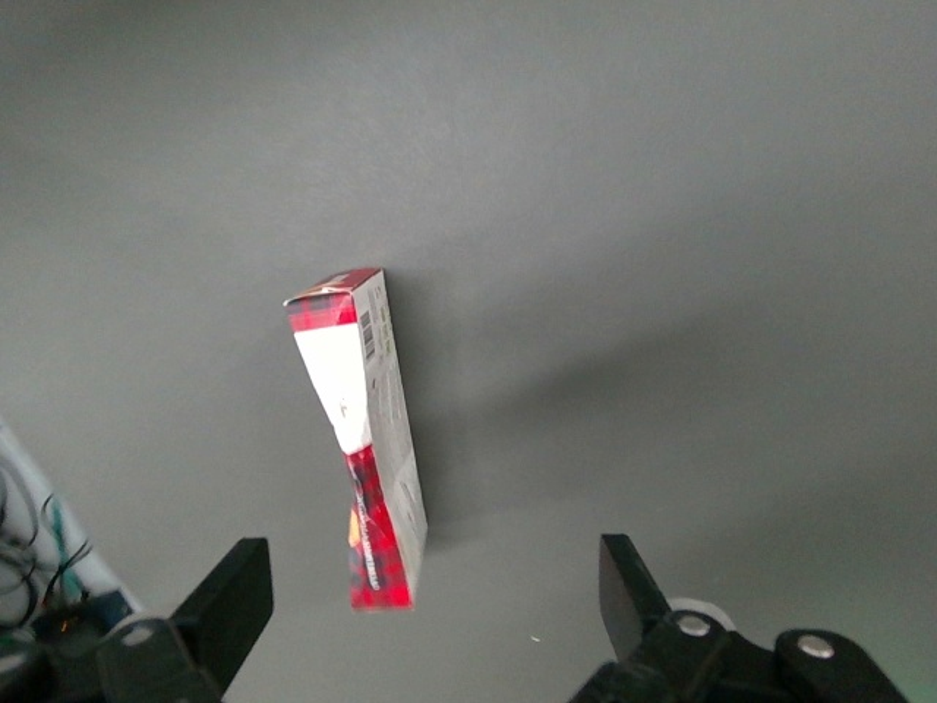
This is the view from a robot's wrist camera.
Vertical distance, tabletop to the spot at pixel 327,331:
0.100 metres.
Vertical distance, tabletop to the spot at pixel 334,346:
0.100 metres.
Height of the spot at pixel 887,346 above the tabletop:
0.000 metres.
